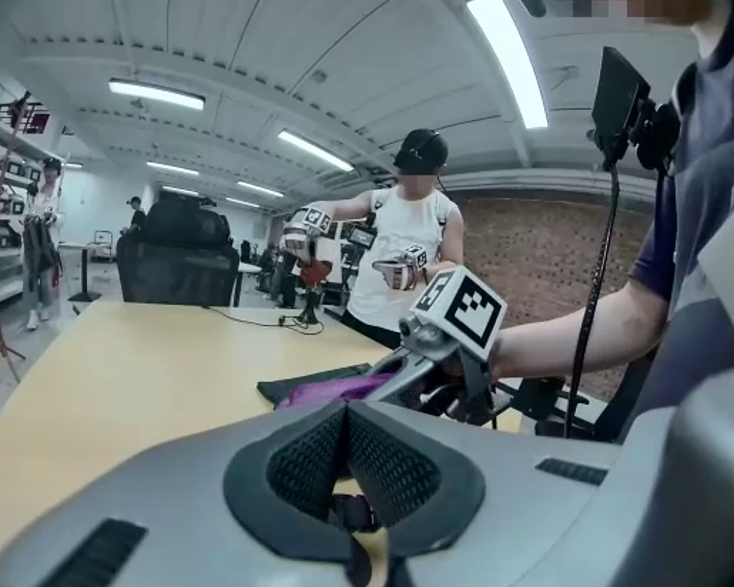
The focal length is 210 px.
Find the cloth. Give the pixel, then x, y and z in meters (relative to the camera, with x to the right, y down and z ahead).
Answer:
[332, 392], at (-0.032, 0.096, 0.195)

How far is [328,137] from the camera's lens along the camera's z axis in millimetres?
2725

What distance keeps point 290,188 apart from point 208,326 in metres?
5.123

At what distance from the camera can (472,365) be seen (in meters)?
0.173

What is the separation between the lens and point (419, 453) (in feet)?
0.205

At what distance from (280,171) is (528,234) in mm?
4687

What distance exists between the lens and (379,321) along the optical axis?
94.5cm

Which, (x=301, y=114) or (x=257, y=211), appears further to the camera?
(x=257, y=211)

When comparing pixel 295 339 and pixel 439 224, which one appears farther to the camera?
pixel 439 224

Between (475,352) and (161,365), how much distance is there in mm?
549

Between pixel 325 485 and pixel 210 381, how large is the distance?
1.315 ft

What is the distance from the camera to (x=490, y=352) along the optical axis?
213 millimetres

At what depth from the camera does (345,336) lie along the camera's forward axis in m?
0.852

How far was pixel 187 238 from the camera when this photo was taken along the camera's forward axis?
69.9cm

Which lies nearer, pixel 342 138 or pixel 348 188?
pixel 342 138

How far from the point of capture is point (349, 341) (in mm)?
813

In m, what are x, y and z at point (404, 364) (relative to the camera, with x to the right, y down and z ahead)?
(0.039, 0.072, 0.214)

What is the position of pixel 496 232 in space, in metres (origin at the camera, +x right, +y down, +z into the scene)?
(1.761, -0.813, 2.676)
